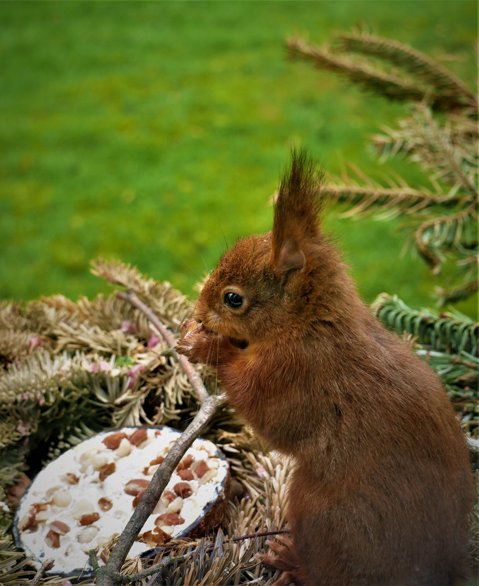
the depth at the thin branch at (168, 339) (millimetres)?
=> 449 millimetres
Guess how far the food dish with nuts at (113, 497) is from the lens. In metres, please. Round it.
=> 0.39 metres
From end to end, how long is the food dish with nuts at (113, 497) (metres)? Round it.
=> 0.10 metres
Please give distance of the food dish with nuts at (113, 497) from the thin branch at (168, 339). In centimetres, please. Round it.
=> 9 centimetres
